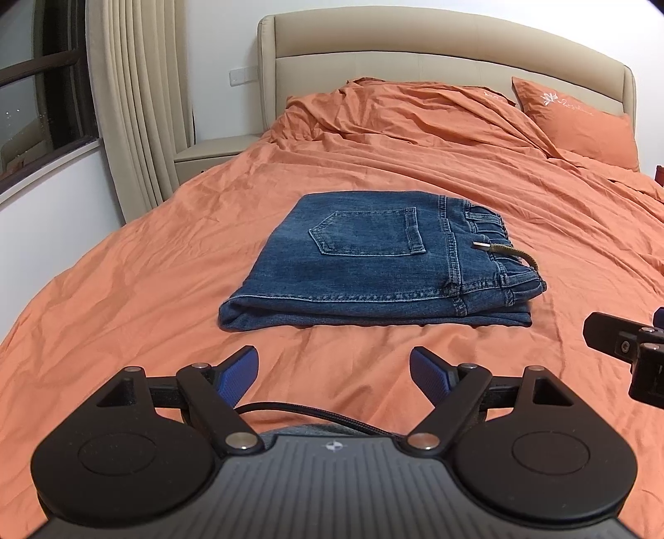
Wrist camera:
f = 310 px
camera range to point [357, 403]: 9.2 inches
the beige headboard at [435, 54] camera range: 39.7 inches
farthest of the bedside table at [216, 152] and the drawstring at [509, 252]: the bedside table
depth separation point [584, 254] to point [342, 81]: 29.1 inches
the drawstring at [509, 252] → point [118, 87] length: 52.1 inches
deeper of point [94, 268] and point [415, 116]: point [415, 116]
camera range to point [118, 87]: 31.1 inches
